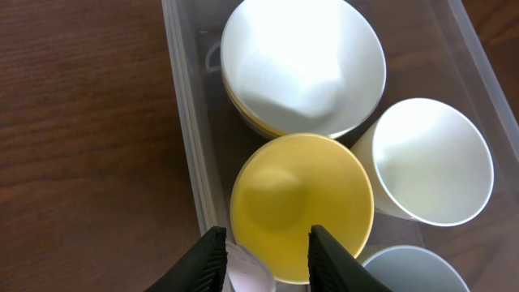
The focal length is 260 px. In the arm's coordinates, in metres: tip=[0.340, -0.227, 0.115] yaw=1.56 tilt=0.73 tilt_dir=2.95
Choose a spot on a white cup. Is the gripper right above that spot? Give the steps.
White cup: pixel (420, 151)
Where the gripper would land: (235, 227)
Error right in the image ≈ 0.133 m
Error up in the image ≈ 0.056 m
Image right, in the arm's axes = (cos(yaw), sin(yaw)) = (cos(1.56), sin(1.56)) = (0.011, 1.000)
Image up, in the arm's axes = (-sin(yaw), cos(yaw)) = (-1.000, 0.011)
Move = error right × image right + error up × image up = 0.133 × (0.011, 1.000) + 0.056 × (-1.000, 0.011) = (-0.055, 0.134) m
Goal = tip + move = (0.340, -0.227) + (-0.055, 0.134) = (0.285, -0.093) m
Length of the move = √((-0.055)² + 0.134²) = 0.145 m
Lined up (within 0.02 m)? 0.145 ≥ 0.02, so no
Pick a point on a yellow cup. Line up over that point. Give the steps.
Yellow cup: pixel (302, 163)
Where the gripper would land: (235, 227)
Error right in the image ≈ 0.034 m
Error up in the image ≈ 0.038 m
Image right, in the arm's axes = (cos(yaw), sin(yaw)) = (cos(1.56), sin(1.56)) = (0.011, 1.000)
Image up, in the arm's axes = (-sin(yaw), cos(yaw)) = (-1.000, 0.011)
Move = error right × image right + error up × image up = 0.034 × (0.011, 1.000) + 0.038 × (-1.000, 0.011) = (-0.038, 0.034) m
Goal = tip + move = (0.340, -0.227) + (-0.038, 0.034) = (0.302, -0.193) m
Length of the move = √((-0.038)² + 0.034²) = 0.051 m
Lined up before moving (within 0.02 m)? 0.051 ≥ 0.02, so no
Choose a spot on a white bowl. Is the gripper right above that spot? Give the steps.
White bowl: pixel (303, 63)
Where the gripper would land: (235, 227)
Error right in the image ≈ 0.054 m
Error up in the image ≈ 0.139 m
Image right, in the arm's axes = (cos(yaw), sin(yaw)) = (cos(1.56), sin(1.56)) = (0.011, 1.000)
Image up, in the arm's axes = (-sin(yaw), cos(yaw)) = (-1.000, 0.011)
Move = error right × image right + error up × image up = 0.054 × (0.011, 1.000) + 0.139 × (-1.000, 0.011) = (-0.138, 0.056) m
Goal = tip + move = (0.340, -0.227) + (-0.138, 0.056) = (0.202, -0.171) m
Length of the move = √((-0.138)² + 0.056²) = 0.149 m
Lined up (within 0.02 m)? 0.149 ≥ 0.02, so no
